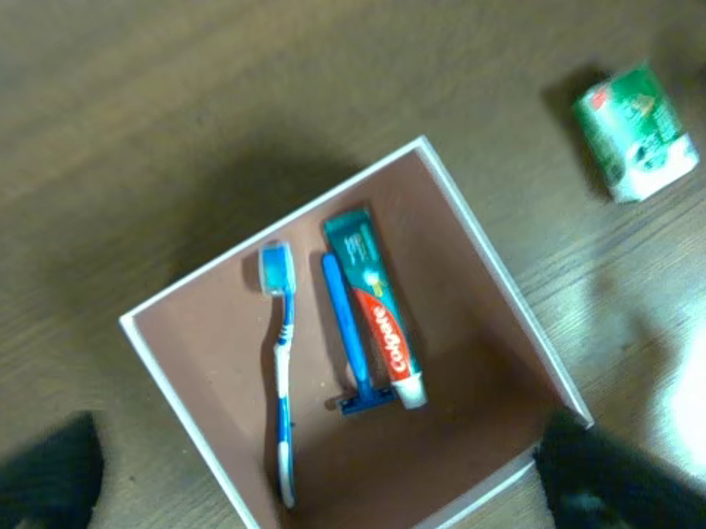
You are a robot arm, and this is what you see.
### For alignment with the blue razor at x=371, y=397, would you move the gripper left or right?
Looks like right.

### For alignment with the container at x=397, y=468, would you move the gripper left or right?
Looks like right.

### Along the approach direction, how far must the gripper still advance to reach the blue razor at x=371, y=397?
Looks like 19.5 centimetres.

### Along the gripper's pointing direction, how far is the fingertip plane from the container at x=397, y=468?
About 17.6 centimetres.

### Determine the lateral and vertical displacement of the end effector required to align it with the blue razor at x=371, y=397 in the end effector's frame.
You'd move 3.4 centimetres to the right and 16.4 centimetres down.

